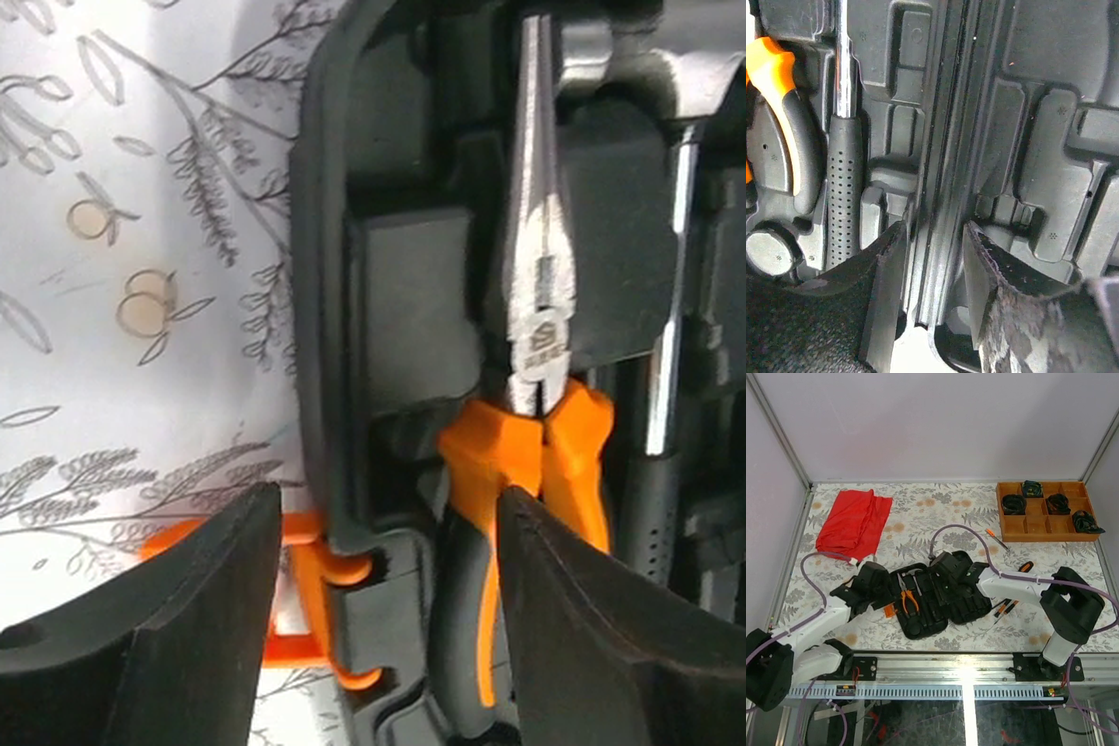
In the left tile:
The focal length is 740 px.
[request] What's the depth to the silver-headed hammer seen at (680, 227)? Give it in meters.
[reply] about 0.159 meters
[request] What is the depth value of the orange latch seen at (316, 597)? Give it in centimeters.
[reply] about 15.4 centimeters
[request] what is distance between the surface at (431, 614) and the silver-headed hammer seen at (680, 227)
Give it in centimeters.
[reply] about 10.1 centimeters
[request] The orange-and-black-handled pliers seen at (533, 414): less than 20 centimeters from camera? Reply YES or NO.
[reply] YES
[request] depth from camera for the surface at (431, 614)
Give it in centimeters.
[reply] about 15.8 centimeters
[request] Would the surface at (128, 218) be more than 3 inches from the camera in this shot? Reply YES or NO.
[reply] YES
